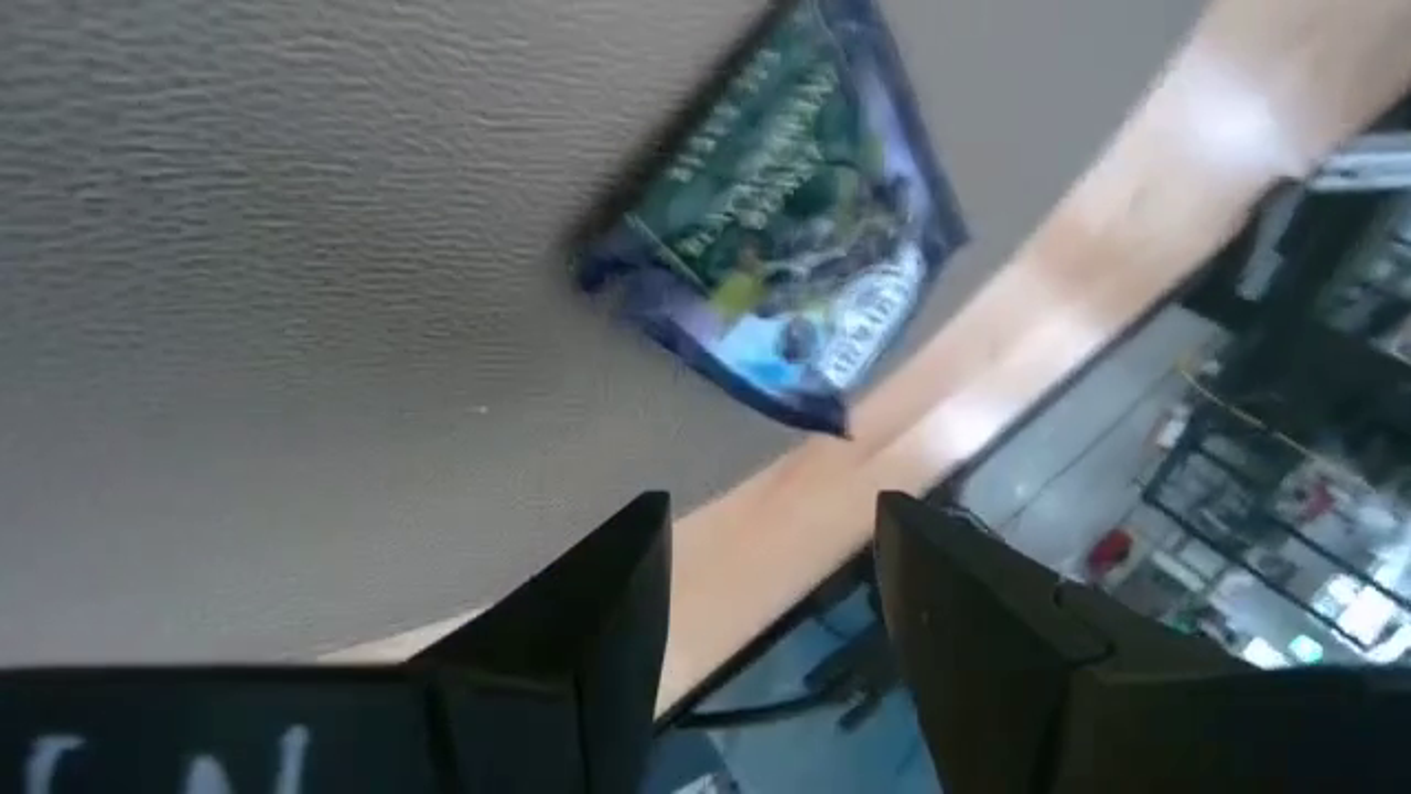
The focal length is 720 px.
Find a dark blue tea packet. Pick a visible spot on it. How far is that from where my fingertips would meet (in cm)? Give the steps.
Where the fingertips would meet: pixel (777, 528), depth ≈ 11.0 cm
Dark blue tea packet: pixel (785, 239), depth ≈ 12.6 cm
Forward = object depth − fingertip depth = 12.6 − 11.0 = 1.6 cm
Right of the fingertips ≈ 0.3 cm
Down from the fingertips ≈ -4.8 cm
Straight-line distance = √(forward² + right² + down²) = √(1.6² + 0.3² + (-4.8)²) = 5.1 cm
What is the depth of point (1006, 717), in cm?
6.7
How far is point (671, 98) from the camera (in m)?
0.101
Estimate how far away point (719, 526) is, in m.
0.189
